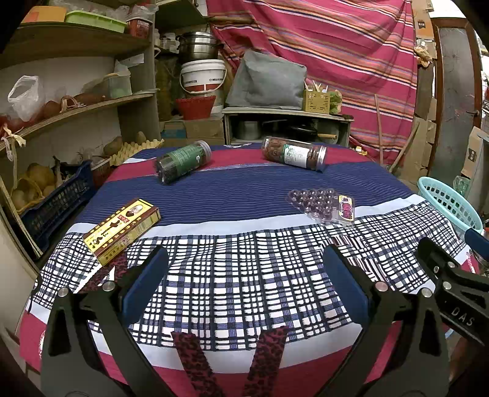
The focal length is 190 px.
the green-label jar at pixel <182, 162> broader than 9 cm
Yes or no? no
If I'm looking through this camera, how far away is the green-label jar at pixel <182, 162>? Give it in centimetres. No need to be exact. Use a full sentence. Seen from the camera, the green-label jar at pixel <182, 162> lies at a depth of 37 cm.
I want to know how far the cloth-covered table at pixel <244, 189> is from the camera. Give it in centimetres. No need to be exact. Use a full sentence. The camera sees the cloth-covered table at pixel <244, 189> at a depth of 34 cm.
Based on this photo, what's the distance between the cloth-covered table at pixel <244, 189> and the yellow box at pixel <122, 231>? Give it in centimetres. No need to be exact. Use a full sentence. As the crow flies, the cloth-covered table at pixel <244, 189> to the yellow box at pixel <122, 231> is 22 cm.
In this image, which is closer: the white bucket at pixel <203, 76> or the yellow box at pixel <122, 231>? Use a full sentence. When the white bucket at pixel <203, 76> and the yellow box at pixel <122, 231> are compared by distance to the camera, the closer is the yellow box.
